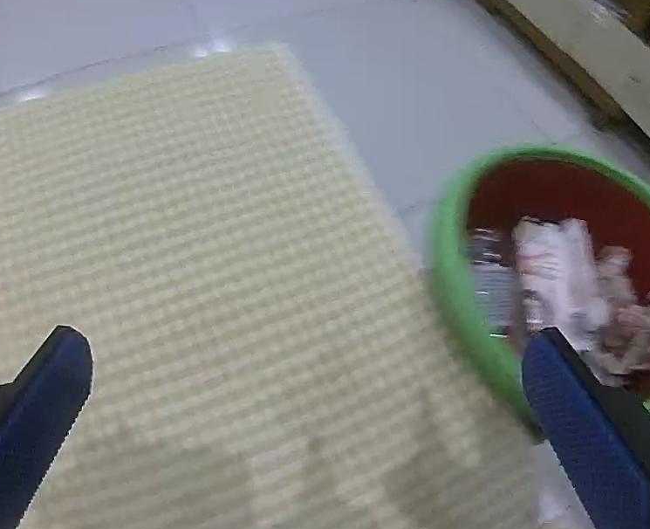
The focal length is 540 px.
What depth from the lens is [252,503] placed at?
28.2 cm

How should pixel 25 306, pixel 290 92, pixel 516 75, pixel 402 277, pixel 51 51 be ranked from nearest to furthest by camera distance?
pixel 25 306
pixel 402 277
pixel 290 92
pixel 51 51
pixel 516 75

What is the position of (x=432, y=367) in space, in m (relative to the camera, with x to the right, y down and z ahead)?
(0.069, 0.067, 0.339)

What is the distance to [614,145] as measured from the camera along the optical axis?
1.141 m

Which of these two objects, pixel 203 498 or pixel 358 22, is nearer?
pixel 203 498

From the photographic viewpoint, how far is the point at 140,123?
402 millimetres

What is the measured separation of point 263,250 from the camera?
36.2 cm

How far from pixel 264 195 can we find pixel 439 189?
664mm

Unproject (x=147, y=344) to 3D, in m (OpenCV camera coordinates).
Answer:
(-0.108, 0.051, 0.317)

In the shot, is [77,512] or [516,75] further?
[516,75]

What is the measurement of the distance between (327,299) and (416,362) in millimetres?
71

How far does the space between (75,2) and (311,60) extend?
0.634 meters

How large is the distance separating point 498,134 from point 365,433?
3.059 ft

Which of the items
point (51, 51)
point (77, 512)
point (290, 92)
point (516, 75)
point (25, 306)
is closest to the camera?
point (77, 512)

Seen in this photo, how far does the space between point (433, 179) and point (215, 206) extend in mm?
697

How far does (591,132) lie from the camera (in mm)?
1151

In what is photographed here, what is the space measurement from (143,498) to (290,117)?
306mm

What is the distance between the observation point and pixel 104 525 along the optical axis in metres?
0.259

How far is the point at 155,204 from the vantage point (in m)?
0.366

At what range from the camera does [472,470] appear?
0.307 meters

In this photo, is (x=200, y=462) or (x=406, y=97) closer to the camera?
(x=200, y=462)

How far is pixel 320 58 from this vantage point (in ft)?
3.704

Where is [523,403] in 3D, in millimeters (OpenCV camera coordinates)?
(121, 88, 307)
